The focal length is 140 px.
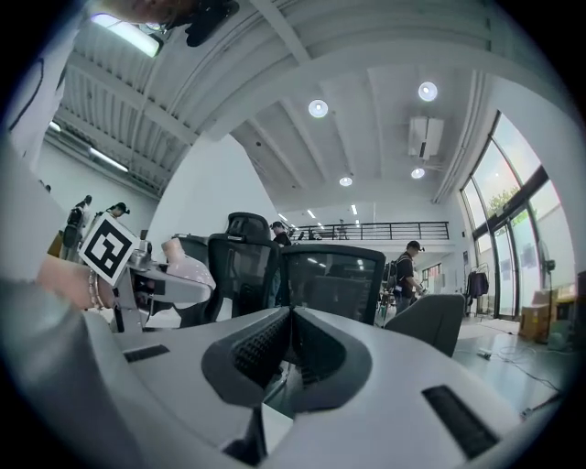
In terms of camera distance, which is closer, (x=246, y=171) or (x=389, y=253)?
(x=246, y=171)

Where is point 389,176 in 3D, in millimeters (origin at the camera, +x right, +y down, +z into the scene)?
(4298, -2750, 5095)

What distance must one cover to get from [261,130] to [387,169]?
5285mm

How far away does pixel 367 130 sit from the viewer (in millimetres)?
3689

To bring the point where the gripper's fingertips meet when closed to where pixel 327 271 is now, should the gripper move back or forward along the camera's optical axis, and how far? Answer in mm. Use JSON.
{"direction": "forward", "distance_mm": 470}

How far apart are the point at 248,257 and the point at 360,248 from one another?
0.58 m

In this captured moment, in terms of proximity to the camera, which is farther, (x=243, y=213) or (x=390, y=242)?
(x=390, y=242)

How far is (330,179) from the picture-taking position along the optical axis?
6337 millimetres

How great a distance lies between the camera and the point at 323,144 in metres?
4.72

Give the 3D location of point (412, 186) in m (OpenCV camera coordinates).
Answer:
(5.247, -2.272, 4.719)

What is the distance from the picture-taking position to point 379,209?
5459 millimetres

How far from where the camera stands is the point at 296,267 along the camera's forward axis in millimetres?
644

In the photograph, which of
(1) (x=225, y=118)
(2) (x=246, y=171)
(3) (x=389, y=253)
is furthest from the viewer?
(3) (x=389, y=253)

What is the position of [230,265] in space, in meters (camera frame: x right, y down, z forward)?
(-0.380, 0.165, 0.785)

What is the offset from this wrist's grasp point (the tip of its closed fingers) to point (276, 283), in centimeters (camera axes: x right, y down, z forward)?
(-8.7, 21.6, 68.2)

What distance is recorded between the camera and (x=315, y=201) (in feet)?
21.86

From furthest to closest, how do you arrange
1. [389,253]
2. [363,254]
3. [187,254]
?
[389,253] → [187,254] → [363,254]

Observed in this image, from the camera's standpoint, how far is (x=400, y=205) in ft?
16.47

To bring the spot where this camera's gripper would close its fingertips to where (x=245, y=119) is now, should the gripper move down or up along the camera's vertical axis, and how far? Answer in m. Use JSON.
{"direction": "up", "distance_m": 1.370}

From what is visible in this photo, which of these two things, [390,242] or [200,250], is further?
[390,242]

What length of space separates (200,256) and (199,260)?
4.4 centimetres

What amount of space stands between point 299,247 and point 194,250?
1021mm

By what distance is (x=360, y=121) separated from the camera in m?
3.48

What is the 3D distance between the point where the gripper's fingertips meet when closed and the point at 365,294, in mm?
549

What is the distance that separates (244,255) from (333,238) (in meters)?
5.74

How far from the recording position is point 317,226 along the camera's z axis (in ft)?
21.92

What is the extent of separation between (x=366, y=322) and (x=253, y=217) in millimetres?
796
